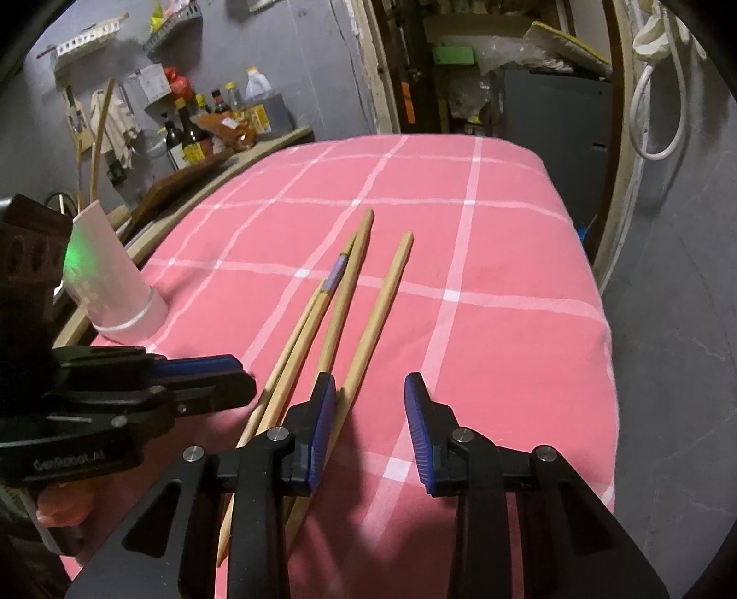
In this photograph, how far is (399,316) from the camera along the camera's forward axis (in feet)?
0.526

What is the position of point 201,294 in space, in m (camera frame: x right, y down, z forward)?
(-0.146, -0.012, 0.222)

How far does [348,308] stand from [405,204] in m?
0.121

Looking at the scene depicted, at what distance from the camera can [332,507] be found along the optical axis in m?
0.095

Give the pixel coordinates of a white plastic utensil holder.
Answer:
[111,286]

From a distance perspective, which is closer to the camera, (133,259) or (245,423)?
(245,423)

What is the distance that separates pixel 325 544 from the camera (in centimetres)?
8.3

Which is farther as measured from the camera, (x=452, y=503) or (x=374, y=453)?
(x=374, y=453)

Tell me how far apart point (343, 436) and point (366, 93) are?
0.804 m

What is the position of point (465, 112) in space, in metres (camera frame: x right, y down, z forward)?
(0.648, -1.273, 1.438)

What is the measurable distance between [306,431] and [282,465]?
15 mm

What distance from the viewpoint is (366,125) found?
2.237 ft

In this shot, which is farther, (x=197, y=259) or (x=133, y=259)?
(x=133, y=259)

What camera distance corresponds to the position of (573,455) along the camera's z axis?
8.3 centimetres

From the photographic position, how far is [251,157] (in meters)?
0.579

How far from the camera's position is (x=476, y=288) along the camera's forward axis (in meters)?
0.161

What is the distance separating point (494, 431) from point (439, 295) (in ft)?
0.283

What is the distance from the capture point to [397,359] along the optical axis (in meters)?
0.141
